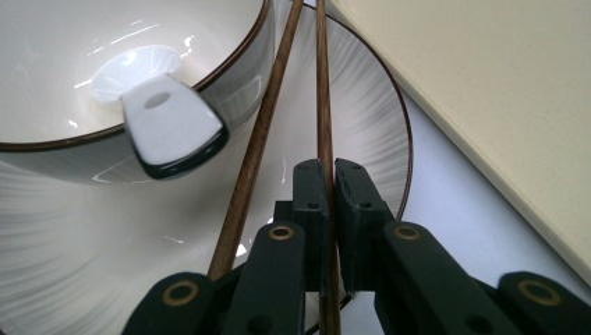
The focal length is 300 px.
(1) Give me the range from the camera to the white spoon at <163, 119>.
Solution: 6.0 centimetres
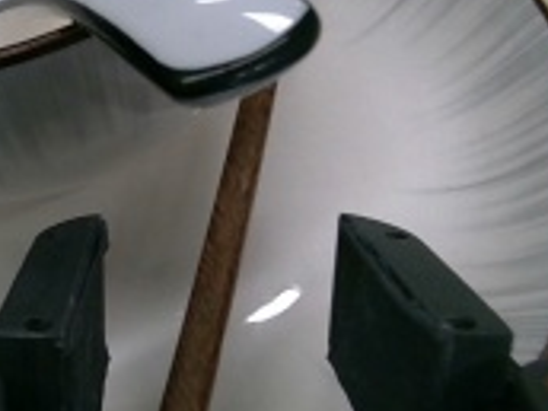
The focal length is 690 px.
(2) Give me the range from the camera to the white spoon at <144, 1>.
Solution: 7.0 centimetres
